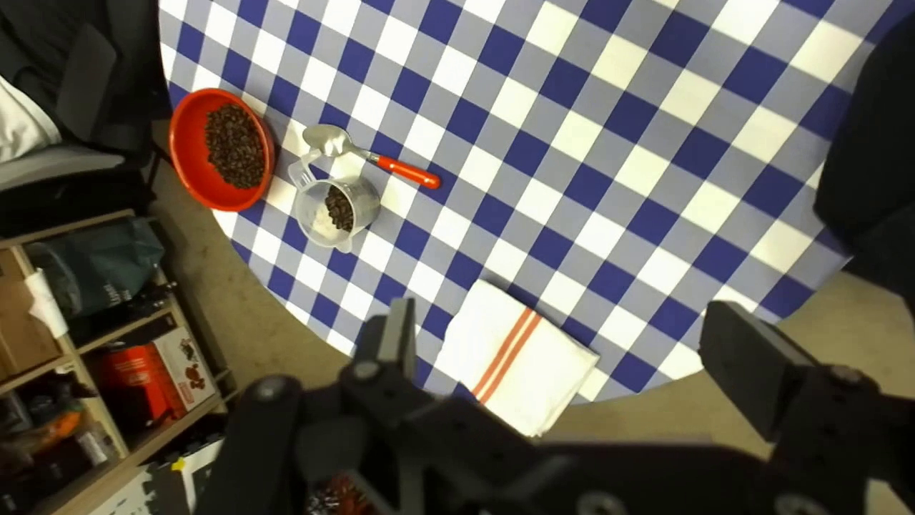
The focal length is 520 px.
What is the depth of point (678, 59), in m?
0.525
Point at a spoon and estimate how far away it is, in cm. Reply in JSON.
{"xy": [325, 136], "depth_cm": 66.8}
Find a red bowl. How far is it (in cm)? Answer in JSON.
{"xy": [211, 190], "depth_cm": 73.2}
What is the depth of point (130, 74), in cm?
102.0
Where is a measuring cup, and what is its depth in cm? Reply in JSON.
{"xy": [309, 209], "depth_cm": 67.5}
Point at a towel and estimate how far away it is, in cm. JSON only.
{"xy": [516, 360], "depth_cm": 64.9}
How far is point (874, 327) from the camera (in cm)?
121.9
